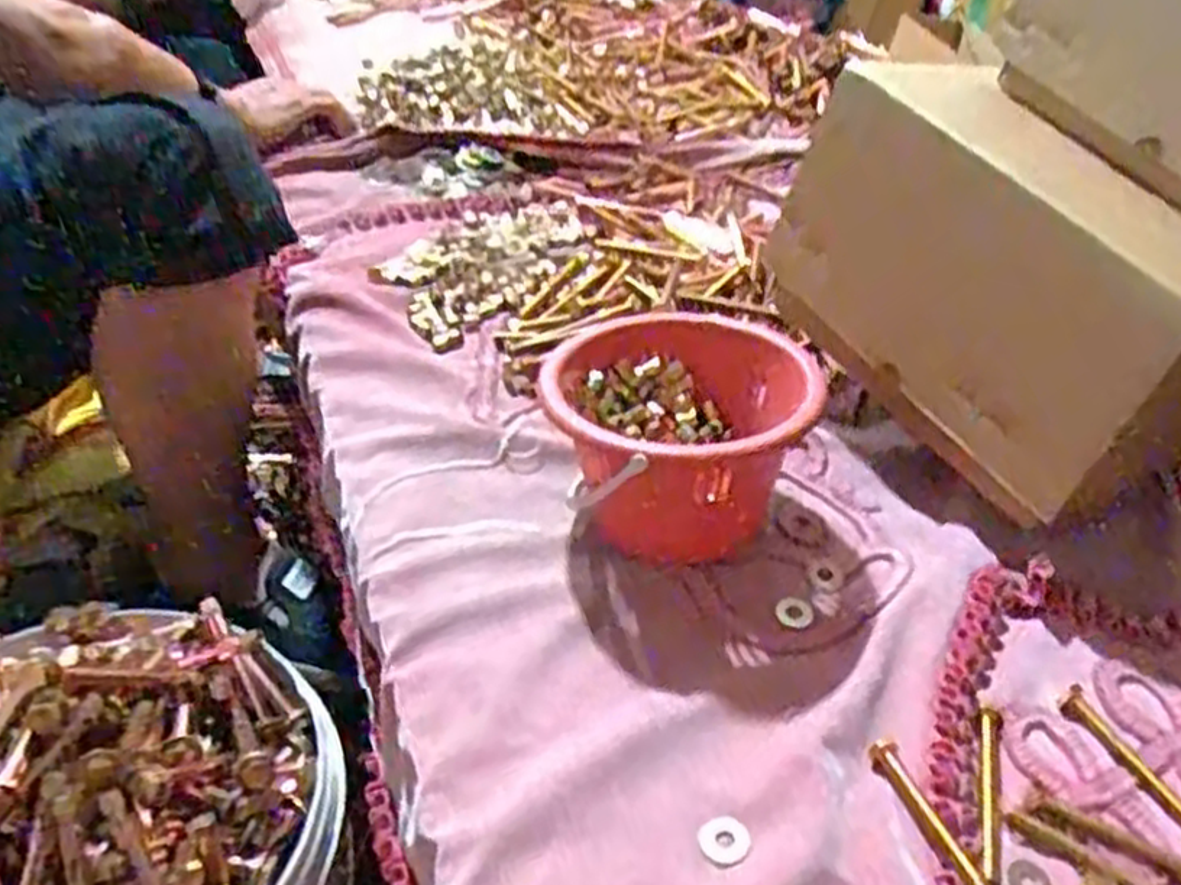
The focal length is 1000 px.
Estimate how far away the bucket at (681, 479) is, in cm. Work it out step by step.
Endpoints: (537, 395), (827, 395)
True size ≈ 19.3 cm
Size in pixels = 827 - 537 = 290 px
Depth = focal length · true size / size in pixels = 1000 · 19.3 / 290 = 66.6 cm
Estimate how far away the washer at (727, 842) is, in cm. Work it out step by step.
Endpoints: (697, 841), (752, 841)
True size ≈ 2.8 cm
Size in pixels = 752 - 697 = 55 px
Depth = focal length · true size / size in pixels = 1000 · 2.8 / 55 = 50.9 cm
